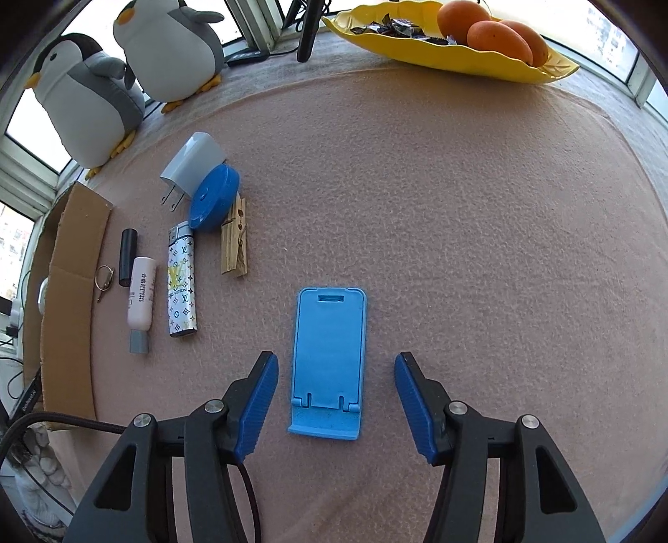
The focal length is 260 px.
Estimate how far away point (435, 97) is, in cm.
16.3
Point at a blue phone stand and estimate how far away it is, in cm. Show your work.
Pixel: (330, 326)
Edge pixels: (291, 360), (363, 364)
Apparent span = sqrt((363 - 291)**2 + (364 - 360)**2) = 72 px
Physical span ~ 3.7 cm
Depth = focal length * physical span / apparent span = 260 * 3.7 / 72 = 13.4 cm
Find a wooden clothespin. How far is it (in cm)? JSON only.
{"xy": [236, 238], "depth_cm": 14.5}
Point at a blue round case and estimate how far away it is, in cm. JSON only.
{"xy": [214, 196], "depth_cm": 14.1}
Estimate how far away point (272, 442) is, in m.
0.124
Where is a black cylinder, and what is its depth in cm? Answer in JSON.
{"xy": [128, 255], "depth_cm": 16.6}
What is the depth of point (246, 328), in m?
0.143
